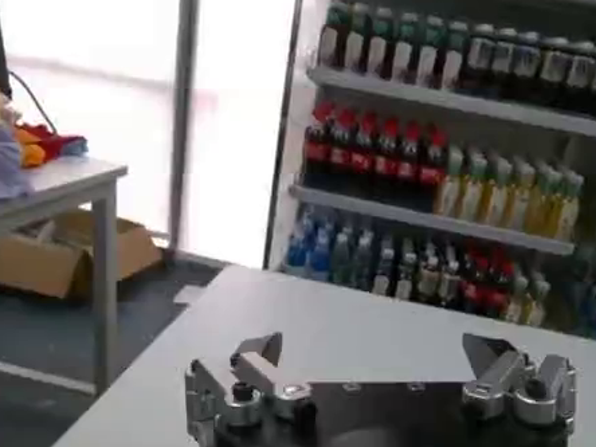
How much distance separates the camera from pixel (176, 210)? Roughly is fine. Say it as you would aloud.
Two hundred seventeen centimetres

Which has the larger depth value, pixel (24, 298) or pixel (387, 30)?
Pixel (24, 298)

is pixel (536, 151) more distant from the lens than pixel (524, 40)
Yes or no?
Yes

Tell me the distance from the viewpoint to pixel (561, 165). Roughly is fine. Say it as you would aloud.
One hundred thirty-five centimetres

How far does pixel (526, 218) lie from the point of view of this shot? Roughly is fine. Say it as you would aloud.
One hundred twenty-seven centimetres

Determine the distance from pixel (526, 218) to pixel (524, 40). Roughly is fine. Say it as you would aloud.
Fifty-one centimetres

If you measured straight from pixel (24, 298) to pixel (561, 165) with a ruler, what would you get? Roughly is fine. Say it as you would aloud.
Two hundred six centimetres

